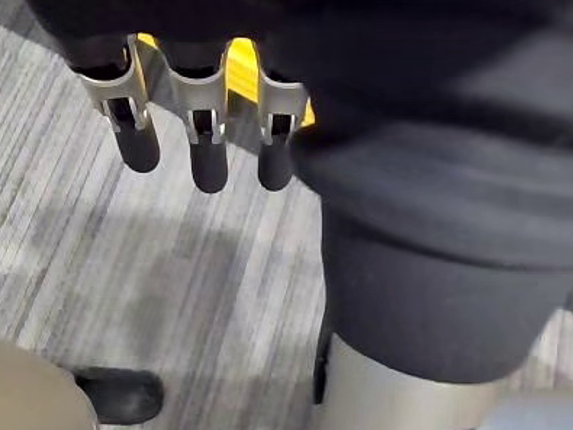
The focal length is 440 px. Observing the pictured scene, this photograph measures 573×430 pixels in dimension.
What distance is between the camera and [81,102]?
0.61m

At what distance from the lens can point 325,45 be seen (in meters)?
0.07

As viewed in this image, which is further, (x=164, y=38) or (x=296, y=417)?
(x=296, y=417)

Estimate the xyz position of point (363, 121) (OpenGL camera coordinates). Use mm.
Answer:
(12, 14, -68)

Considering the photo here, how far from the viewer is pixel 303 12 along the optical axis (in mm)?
66

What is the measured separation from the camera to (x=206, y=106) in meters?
0.17

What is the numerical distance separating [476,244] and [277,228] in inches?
23.34

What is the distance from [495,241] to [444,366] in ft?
0.10

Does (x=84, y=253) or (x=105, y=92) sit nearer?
(x=105, y=92)

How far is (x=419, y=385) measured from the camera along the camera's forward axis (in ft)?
0.28

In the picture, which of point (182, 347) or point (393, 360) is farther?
point (182, 347)

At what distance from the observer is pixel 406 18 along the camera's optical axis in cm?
5.8

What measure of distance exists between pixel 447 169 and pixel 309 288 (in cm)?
59.7

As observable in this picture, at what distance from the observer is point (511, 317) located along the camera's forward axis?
7.6cm

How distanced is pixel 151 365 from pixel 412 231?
21.66 inches

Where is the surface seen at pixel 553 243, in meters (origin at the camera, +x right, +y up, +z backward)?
(0.040, -0.004, -0.065)

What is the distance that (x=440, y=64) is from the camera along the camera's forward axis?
0.189 feet

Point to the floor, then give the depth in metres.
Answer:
(6,227), 0.542 metres
